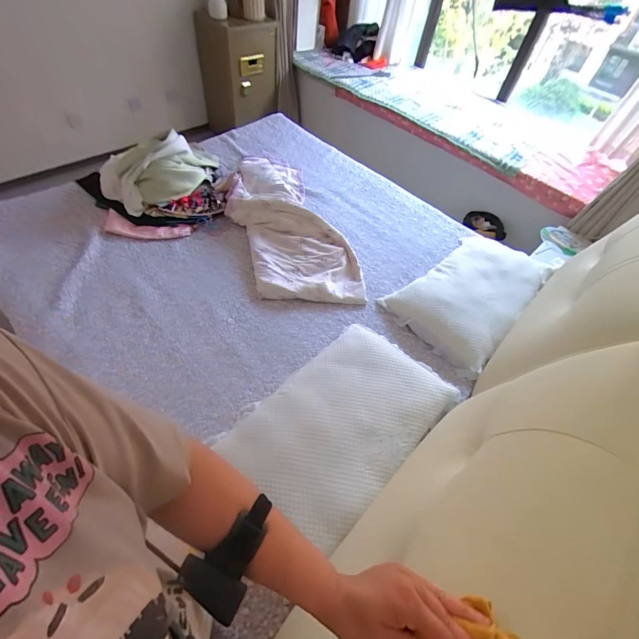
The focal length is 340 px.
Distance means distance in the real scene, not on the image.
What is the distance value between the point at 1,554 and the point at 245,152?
2031 mm

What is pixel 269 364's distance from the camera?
1174mm

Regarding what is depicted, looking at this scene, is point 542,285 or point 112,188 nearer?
point 542,285

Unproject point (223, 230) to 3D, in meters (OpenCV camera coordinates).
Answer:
(-0.427, -0.396, 1.527)

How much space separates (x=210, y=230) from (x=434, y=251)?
1.02 meters

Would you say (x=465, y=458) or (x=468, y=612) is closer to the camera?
(x=468, y=612)

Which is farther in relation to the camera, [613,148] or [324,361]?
[613,148]

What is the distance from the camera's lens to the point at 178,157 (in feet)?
4.85

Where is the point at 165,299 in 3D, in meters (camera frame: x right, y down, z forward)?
(-0.576, -0.076, 1.281)

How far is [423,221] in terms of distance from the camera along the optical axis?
169.8cm

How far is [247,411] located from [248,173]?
1.11m

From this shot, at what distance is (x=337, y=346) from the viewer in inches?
45.12

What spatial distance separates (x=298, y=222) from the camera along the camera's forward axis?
1451 millimetres

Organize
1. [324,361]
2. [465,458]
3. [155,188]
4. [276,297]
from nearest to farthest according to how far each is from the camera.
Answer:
[465,458] → [324,361] → [276,297] → [155,188]

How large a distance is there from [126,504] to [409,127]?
2398 mm

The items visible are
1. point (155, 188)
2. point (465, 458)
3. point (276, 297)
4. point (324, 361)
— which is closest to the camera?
point (465, 458)

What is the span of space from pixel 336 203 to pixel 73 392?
5.174 ft

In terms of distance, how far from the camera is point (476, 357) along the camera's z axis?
1.18m

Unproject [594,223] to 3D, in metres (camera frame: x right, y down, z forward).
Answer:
(1.383, -0.481, 1.722)

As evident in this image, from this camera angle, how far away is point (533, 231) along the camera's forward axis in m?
2.00

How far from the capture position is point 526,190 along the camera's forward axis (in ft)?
6.31

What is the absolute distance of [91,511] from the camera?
0.25m

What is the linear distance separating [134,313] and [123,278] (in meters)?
0.19
